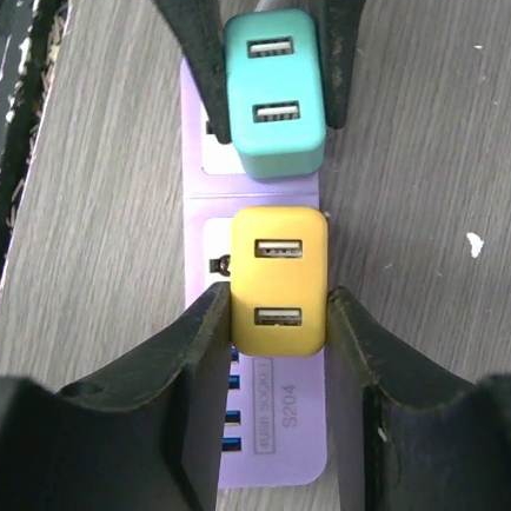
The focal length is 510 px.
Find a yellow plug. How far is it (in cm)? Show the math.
Pixel: (277, 233)
Endpoints: (279, 206), (279, 356)
Size in the image = 356 − 206 = 150 px
True size ≈ 3.9 cm
Depth = focal length × true size / size in the image = 510 × 3.9 / 150 = 13.3 cm
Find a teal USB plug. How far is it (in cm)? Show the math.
Pixel: (270, 37)
Endpoints: (229, 98), (321, 89)
Size in the image = √((321 − 229)² + (98 − 89)²) = 92 px
True size ≈ 2.5 cm
Depth = focal length × true size / size in the image = 510 × 2.5 / 92 = 13.9 cm
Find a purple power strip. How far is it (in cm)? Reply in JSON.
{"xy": [273, 455], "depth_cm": 17.9}
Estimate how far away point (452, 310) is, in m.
0.213
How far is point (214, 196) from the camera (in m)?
0.179
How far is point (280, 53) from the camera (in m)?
0.139
